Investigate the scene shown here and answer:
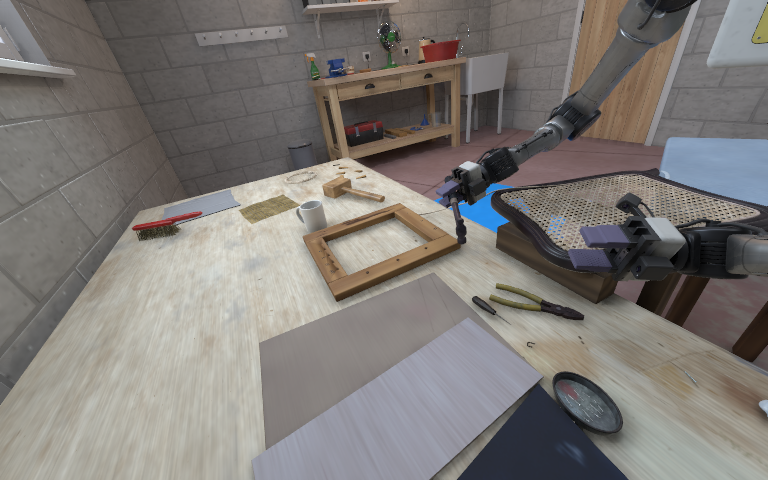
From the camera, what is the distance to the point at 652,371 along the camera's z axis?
0.453 meters

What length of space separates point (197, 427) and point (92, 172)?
4.779ft

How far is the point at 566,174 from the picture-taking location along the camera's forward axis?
2.208 metres

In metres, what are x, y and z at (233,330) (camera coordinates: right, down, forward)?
(-0.348, 0.209, 0.655)

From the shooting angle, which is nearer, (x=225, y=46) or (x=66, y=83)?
(x=66, y=83)

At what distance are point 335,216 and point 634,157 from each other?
261.1 centimetres

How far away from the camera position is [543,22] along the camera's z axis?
293.9 cm

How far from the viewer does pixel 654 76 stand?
2331mm

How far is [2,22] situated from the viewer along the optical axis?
118.6 centimetres

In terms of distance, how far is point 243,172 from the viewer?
292.9cm

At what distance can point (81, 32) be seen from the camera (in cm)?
176.1

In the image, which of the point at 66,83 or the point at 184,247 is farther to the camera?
the point at 66,83

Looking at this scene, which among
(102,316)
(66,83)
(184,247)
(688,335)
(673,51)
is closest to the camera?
(688,335)

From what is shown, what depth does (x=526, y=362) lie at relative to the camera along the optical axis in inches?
19.32

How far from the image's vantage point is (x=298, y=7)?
2.578 meters

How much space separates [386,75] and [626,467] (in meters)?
2.854

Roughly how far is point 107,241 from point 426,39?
10.597 feet

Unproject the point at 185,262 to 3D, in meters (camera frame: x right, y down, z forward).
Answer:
(-0.672, 0.076, 0.959)

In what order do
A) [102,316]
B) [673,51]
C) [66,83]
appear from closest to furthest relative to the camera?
[102,316], [66,83], [673,51]

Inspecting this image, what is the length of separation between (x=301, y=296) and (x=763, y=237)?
79.4 centimetres

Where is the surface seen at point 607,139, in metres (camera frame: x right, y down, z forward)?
(2.215, -0.996, 2.807)

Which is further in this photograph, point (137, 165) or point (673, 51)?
point (673, 51)

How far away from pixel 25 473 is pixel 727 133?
145.16 inches
